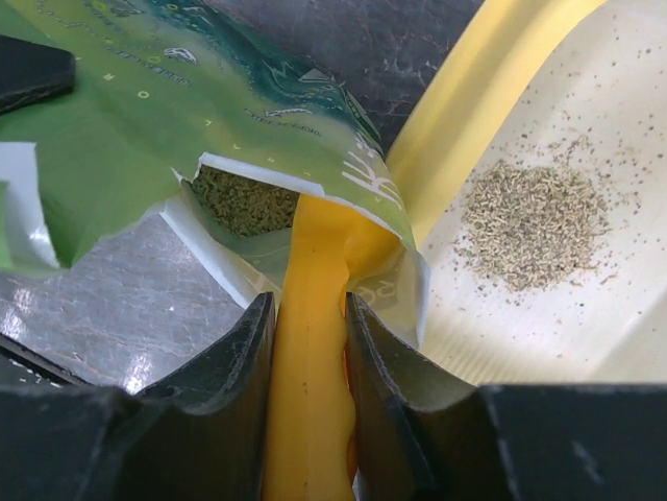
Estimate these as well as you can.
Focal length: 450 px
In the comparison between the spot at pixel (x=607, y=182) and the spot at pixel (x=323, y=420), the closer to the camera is the spot at pixel (x=323, y=420).
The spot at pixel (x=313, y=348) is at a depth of 5 inches.
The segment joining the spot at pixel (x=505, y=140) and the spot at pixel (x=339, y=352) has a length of 11 inches.
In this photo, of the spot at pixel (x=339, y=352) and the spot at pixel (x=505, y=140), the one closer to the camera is the spot at pixel (x=339, y=352).
